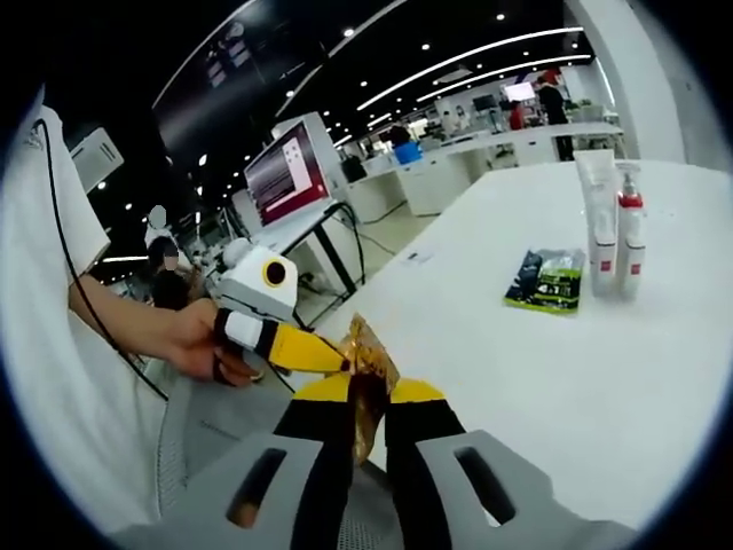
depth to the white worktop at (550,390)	17.1 cm
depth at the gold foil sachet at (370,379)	11.3 cm
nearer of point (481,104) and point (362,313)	Point (362,313)
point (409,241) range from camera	255.1 cm
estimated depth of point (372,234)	328.8 cm
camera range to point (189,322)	18.9 cm
